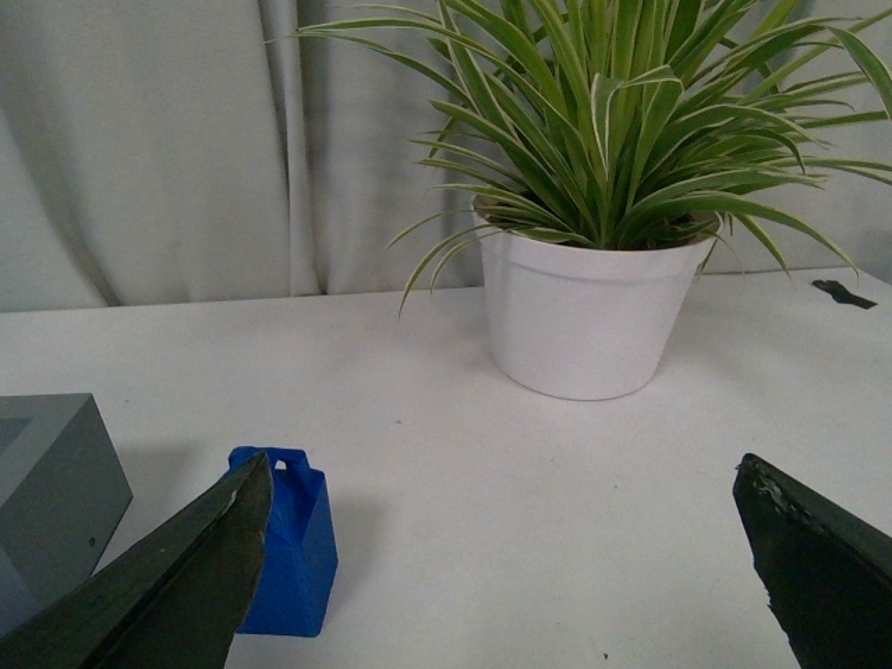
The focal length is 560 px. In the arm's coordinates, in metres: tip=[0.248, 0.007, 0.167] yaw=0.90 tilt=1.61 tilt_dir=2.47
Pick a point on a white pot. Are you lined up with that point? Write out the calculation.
White pot: pixel (586, 311)
Going straight down, the gripper lands: below the image
Error right in the image ≈ 0.086 m
Error up in the image ≈ 0.266 m
Image right, in the arm's axes = (cos(yaw), sin(yaw)) = (cos(0.90), sin(0.90)) = (0.622, 0.783)
Image up, in the arm's axes = (-sin(yaw), cos(yaw)) = (-0.783, 0.622)
Move = error right × image right + error up × image up = 0.086 × (0.622, 0.783) + 0.266 × (-0.783, 0.622) = (-0.155, 0.233) m
Goal = tip + move = (0.248, 0.007) + (-0.155, 0.233) = (0.093, 0.240) m
Length of the move = √((-0.155)² + 0.233²) = 0.280 m
Lined up (within 0.02 m)? 0.280 ≥ 0.02, so no
